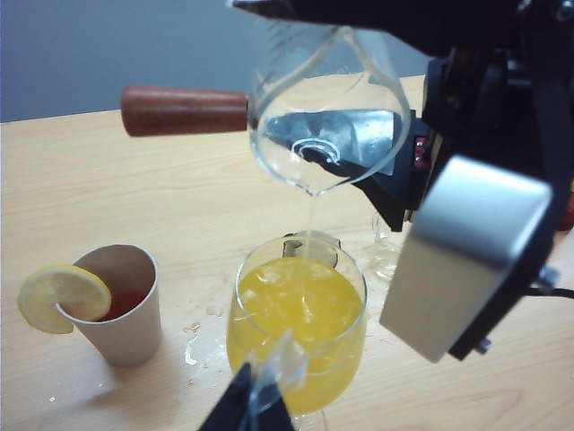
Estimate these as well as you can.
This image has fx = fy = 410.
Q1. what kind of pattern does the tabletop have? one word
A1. woodgrain

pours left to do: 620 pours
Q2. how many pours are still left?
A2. there are 620 pours left to do.

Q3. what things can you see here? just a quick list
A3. robot arm, pitcher, yellow drink, cup, lemon slice

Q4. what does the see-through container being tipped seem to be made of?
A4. clear glass

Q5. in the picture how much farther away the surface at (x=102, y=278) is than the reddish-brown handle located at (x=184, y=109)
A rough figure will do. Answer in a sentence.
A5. The depth offset of the surface at (x=102, y=278) relative to the reddish-brown handle located at (x=184, y=109) is 20 cm.

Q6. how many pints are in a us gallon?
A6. 8 pints

